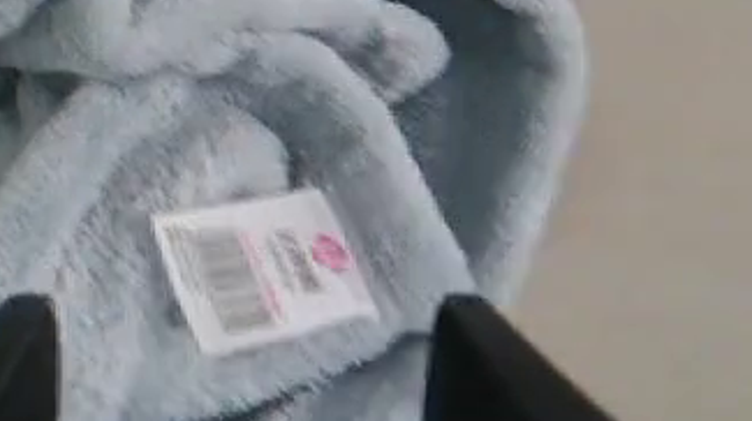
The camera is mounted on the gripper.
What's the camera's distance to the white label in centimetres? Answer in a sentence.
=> It's about 23 centimetres away.
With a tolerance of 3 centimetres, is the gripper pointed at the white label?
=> no
